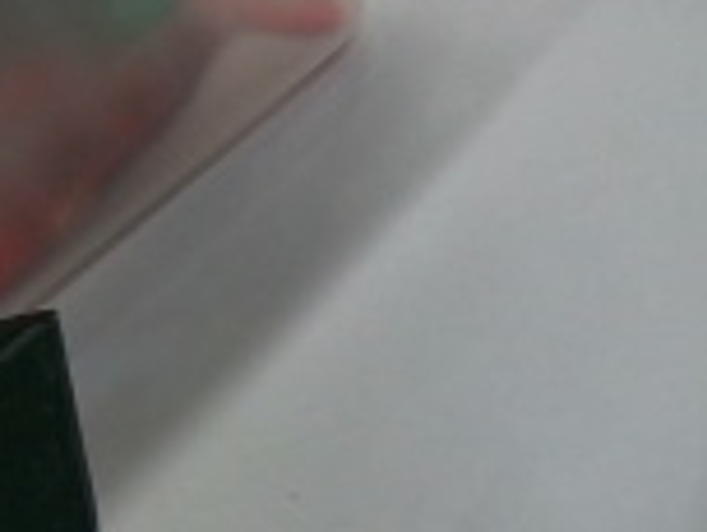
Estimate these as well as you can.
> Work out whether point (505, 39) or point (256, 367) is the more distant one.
For point (505, 39) versus point (256, 367), the deeper object is point (505, 39).
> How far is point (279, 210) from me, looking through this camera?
In this image, the depth of point (279, 210) is roughly 19.5 centimetres.
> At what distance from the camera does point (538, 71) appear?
The camera is separated from point (538, 71) by 20.7 centimetres.
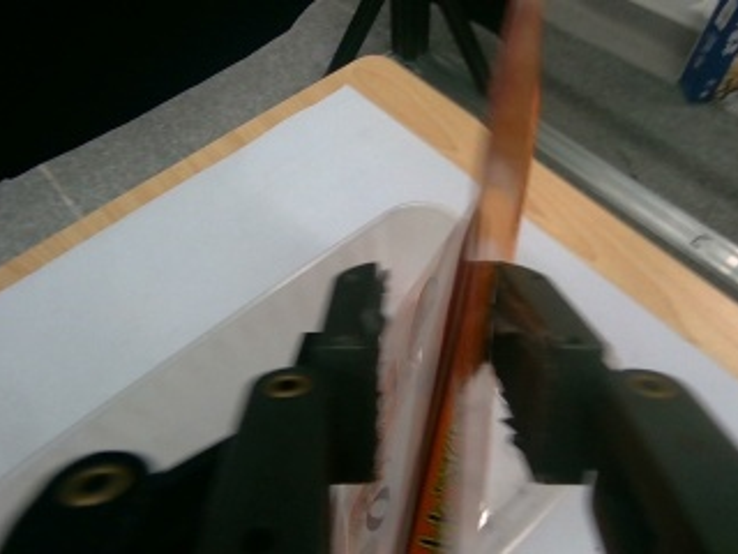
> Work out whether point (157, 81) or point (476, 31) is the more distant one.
For point (157, 81) versus point (476, 31), the deeper object is point (476, 31).
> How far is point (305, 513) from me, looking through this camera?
In this image, the depth of point (305, 513) is roughly 5.1 centimetres.
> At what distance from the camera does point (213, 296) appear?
The camera is separated from point (213, 296) by 33.6 centimetres.
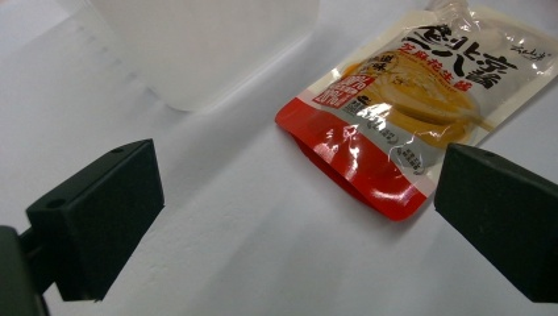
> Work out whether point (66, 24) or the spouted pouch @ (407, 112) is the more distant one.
For point (66, 24) versus the spouted pouch @ (407, 112), the deeper object is point (66, 24).
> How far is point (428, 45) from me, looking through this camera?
In this image, the depth of point (428, 45) is roughly 17.7 centimetres.
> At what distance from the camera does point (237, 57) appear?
The camera is separated from point (237, 57) by 17.6 centimetres.
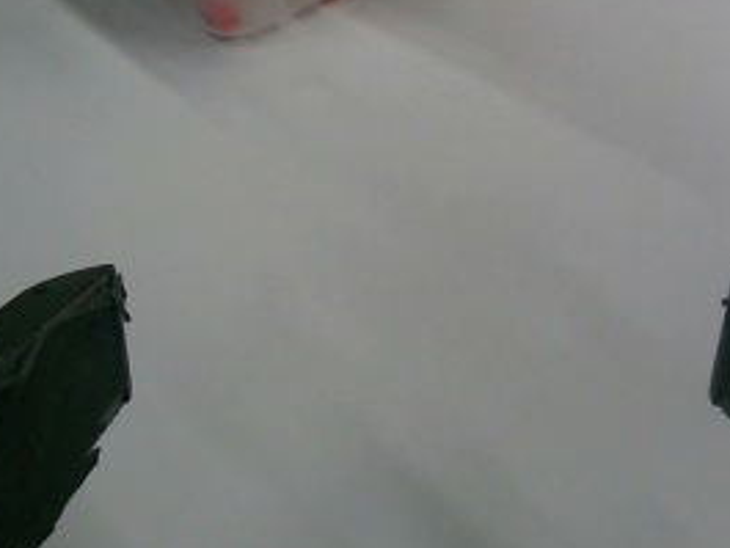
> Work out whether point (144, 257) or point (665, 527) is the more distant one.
For point (144, 257) versus point (665, 527), the deeper object is point (144, 257).
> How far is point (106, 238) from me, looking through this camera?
In this image, the depth of point (106, 238) is roughly 21.6 centimetres.
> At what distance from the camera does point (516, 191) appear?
The camera is separated from point (516, 191) by 22.9 centimetres.
